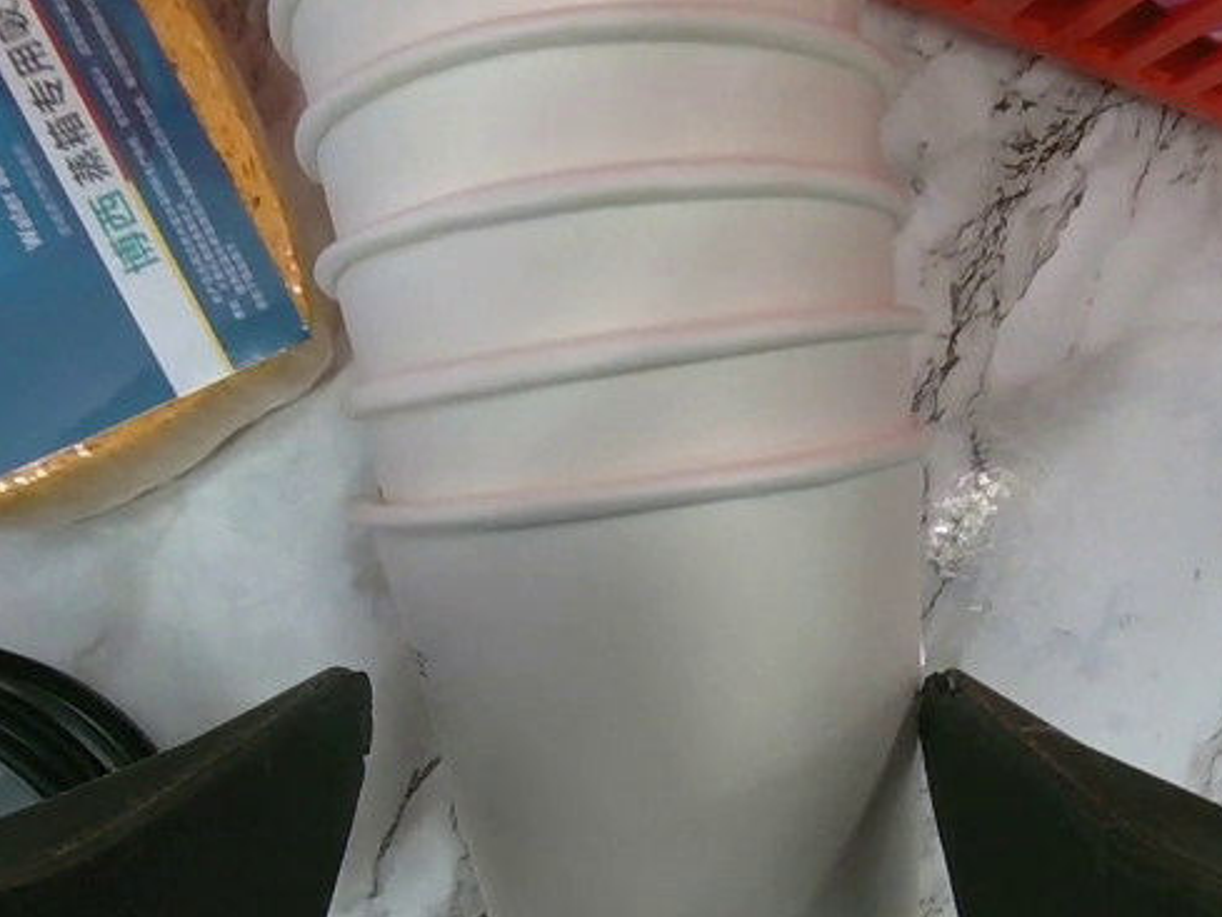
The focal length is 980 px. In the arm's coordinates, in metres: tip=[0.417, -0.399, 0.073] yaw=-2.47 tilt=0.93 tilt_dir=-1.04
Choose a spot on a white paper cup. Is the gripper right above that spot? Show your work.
White paper cup: pixel (586, 88)
Spot straight below the gripper: (642, 692)
Offset right in the image ≈ -0.012 m
Offset up in the image ≈ 0.071 m
Image right, in the arm's axes = (cos(yaw), sin(yaw)) = (cos(-2.47), sin(-2.47)) = (-0.783, -0.622)
Image up, in the arm's axes = (-sin(yaw), cos(yaw)) = (0.622, -0.783)
Move = offset right × image right + offset up × image up = -0.012 × (-0.783, -0.622) + 0.071 × (0.622, -0.783) = (0.054, -0.048) m
New position = tip + move = (0.417, -0.399) + (0.054, -0.048) = (0.471, -0.447) m
Distance to move = √(0.054² + (-0.048)²) = 0.072 m
Lined up (within 0.02 m)? 0.072 ≥ 0.02, so no
